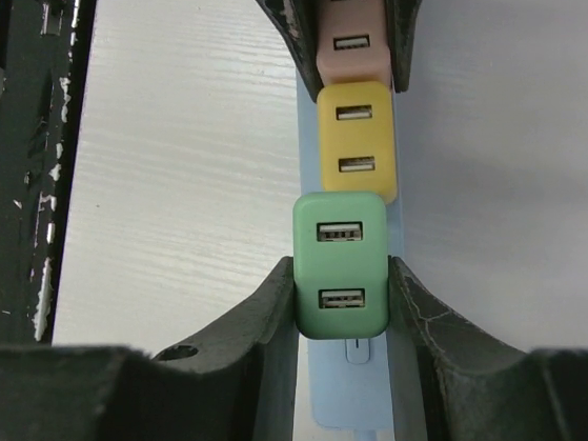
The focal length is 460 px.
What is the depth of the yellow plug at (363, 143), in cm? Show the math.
True size ~ 2.5 cm
Edge pixels: (320, 146), (393, 141)
Size in pixels = sqrt((393 - 320)**2 + (146 - 141)**2) = 73 px
Distance = focal length * true size / size in pixels = 460 * 2.5 / 73 = 15.8 cm
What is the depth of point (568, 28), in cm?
22.3
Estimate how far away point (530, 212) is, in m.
0.227
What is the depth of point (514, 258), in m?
0.228
